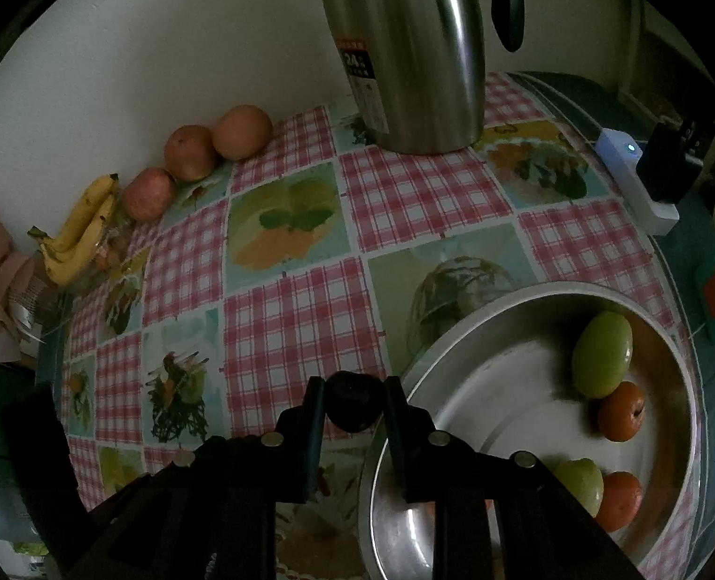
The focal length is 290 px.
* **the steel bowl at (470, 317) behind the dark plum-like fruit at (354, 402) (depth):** 3.5 centimeters
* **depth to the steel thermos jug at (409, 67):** 16.7 centimeters
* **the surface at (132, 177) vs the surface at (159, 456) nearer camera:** the surface at (159, 456)
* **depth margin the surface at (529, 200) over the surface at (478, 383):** 4.1 centimeters
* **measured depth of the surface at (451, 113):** 20.2 centimeters
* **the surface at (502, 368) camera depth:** 15.4 centimeters
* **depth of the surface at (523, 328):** 14.7 centimeters
